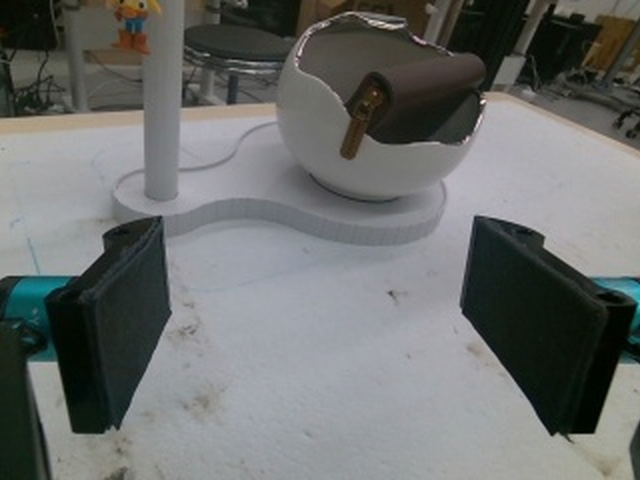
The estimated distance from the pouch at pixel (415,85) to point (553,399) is 20.2 centimeters.
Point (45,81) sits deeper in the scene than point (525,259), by 165.6 centimeters.
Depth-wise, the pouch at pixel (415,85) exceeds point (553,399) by 16.7 centimeters.
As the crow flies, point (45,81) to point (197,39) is 113.9 centimeters.
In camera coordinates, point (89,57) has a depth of 212.2 centimeters.
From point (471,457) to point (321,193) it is 17.9 centimeters.
